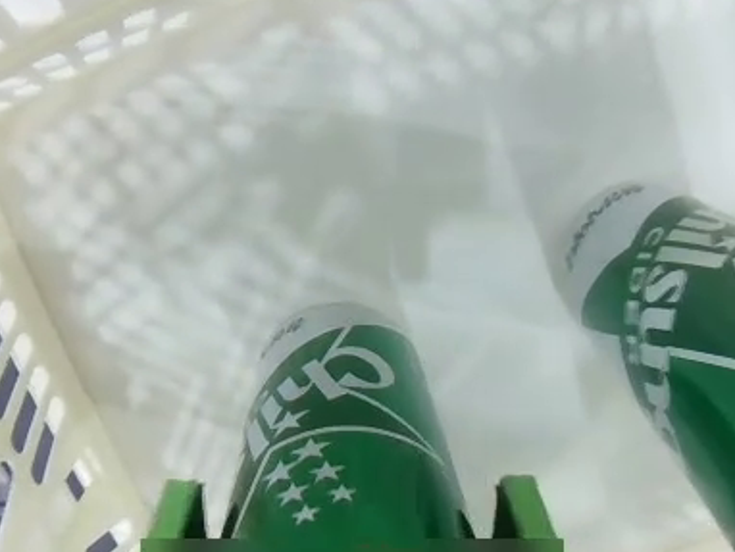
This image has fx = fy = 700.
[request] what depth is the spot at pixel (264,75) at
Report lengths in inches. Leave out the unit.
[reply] 7.5
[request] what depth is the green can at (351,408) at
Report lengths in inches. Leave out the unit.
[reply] 5.4
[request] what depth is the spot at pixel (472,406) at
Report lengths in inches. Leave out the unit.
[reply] 8.8
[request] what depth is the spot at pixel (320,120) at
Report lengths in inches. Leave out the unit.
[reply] 7.6
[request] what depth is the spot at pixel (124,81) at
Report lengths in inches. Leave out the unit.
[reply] 7.4
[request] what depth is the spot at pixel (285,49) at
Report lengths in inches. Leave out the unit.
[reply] 7.4
